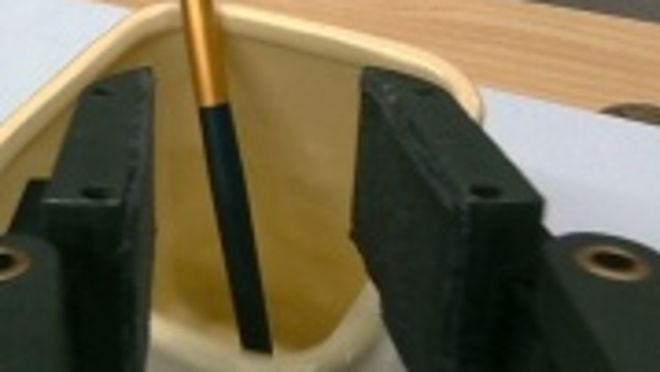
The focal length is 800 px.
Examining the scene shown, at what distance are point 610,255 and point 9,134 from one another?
0.356 feet

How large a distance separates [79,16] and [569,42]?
222 millimetres

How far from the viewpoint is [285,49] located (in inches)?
6.74

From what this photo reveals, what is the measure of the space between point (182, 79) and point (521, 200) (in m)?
0.121

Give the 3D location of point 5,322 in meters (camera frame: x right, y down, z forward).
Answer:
(-0.025, 0.011, 0.060)

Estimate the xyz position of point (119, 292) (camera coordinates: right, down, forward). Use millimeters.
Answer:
(-20, 10, 74)

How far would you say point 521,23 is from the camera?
0.382 meters

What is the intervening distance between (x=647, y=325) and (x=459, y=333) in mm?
19

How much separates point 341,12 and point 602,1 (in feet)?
3.734

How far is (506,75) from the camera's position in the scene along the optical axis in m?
0.356

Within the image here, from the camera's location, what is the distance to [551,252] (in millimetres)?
76

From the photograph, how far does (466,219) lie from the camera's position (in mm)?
77

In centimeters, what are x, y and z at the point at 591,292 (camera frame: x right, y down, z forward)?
(2.0, 0.8, 7.0)

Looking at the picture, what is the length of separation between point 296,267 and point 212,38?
0.075 meters

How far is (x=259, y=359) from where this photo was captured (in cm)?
11.4

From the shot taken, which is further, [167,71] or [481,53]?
[481,53]

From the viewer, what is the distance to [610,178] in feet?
0.947

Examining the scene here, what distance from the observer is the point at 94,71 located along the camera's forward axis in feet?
0.526

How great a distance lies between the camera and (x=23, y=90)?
32.1 centimetres
